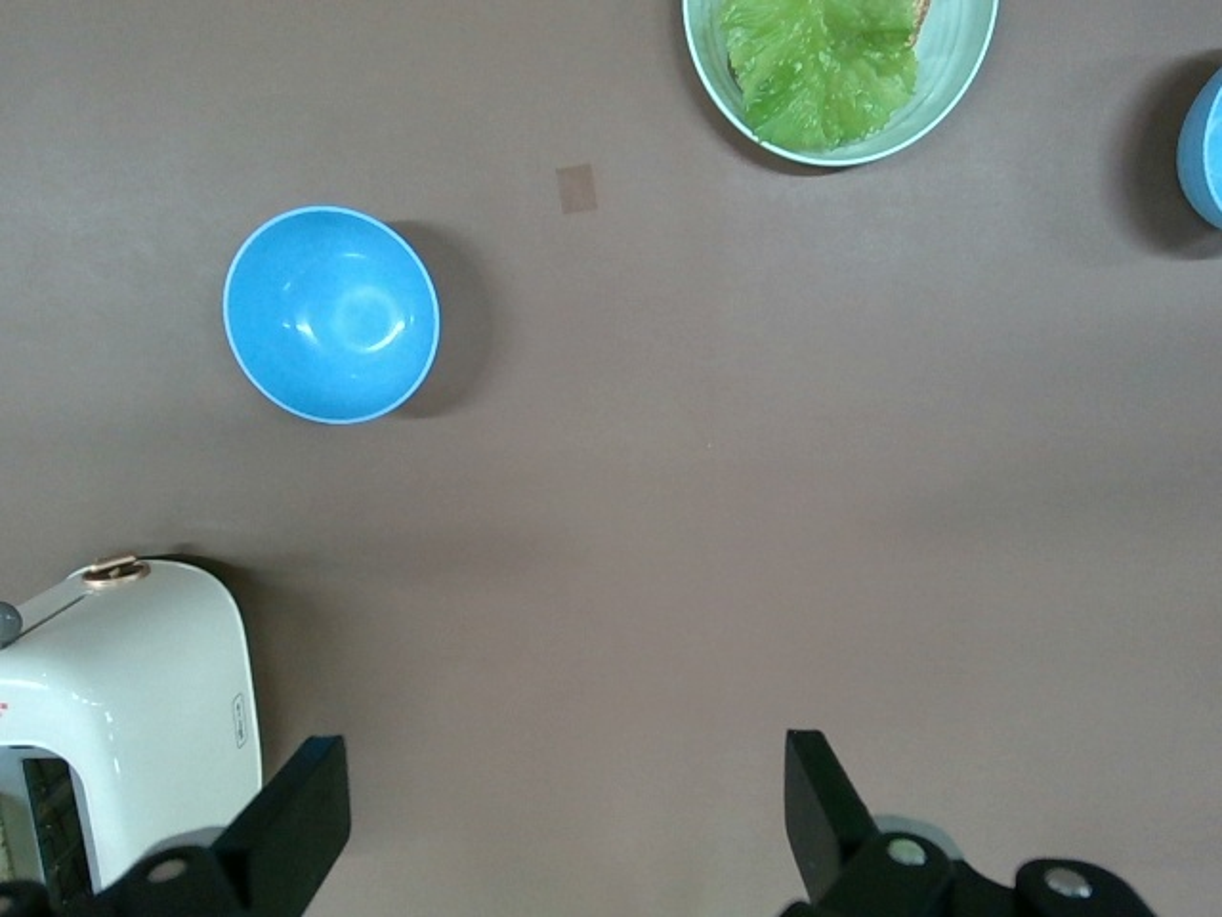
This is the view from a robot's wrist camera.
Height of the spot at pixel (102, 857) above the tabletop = 0.16 m
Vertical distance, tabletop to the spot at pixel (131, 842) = 0.15 m
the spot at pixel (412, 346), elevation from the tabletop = 0.02 m
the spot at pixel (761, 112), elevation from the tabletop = 0.02 m
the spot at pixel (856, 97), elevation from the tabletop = 0.03 m
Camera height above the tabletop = 0.53 m
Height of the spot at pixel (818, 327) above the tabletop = 0.00 m
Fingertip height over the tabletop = 0.38 m
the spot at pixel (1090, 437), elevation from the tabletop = 0.00 m
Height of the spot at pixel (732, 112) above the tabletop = 0.02 m
